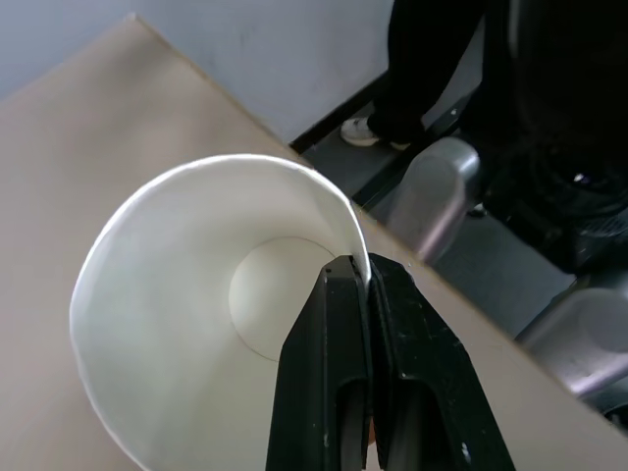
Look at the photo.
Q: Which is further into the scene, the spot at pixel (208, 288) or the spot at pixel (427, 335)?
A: spot at pixel (208, 288)
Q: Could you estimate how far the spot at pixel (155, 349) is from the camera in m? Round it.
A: 0.11
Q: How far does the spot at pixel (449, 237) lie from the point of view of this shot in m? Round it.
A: 0.48
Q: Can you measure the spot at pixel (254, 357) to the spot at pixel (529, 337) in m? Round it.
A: 0.48
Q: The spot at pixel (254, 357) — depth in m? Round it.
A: 0.14
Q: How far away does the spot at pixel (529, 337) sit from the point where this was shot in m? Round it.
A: 0.51
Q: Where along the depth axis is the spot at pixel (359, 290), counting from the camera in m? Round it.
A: 0.08
